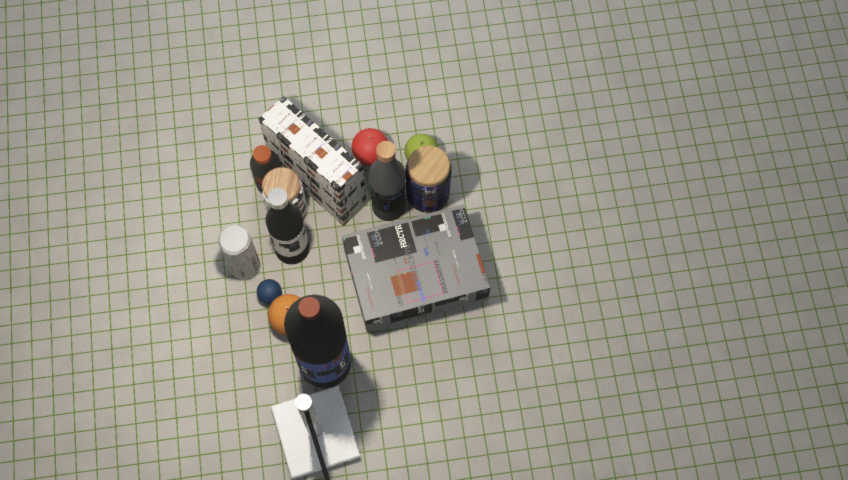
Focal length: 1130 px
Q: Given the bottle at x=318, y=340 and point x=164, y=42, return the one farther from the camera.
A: point x=164, y=42
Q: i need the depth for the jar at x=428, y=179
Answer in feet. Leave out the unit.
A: 6
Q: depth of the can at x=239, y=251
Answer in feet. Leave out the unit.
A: 6
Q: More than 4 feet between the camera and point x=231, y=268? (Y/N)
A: Y
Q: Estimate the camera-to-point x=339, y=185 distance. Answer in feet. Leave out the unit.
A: 6
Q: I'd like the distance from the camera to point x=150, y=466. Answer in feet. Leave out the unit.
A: 6
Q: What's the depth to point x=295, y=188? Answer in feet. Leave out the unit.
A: 6
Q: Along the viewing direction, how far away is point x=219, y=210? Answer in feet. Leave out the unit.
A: 7
